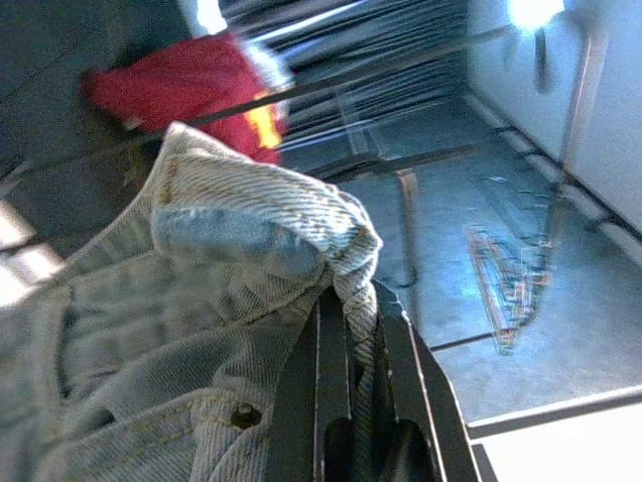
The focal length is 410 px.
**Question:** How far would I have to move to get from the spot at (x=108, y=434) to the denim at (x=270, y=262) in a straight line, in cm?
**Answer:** 5.7 cm

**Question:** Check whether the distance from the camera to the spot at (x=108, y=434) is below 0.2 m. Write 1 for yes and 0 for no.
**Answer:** 1

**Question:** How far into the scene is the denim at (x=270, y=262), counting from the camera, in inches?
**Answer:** 3.9 in

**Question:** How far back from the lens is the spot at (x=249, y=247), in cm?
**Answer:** 9.9 cm

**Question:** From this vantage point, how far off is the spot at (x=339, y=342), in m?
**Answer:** 0.080 m

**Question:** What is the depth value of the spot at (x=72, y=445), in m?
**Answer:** 0.107 m

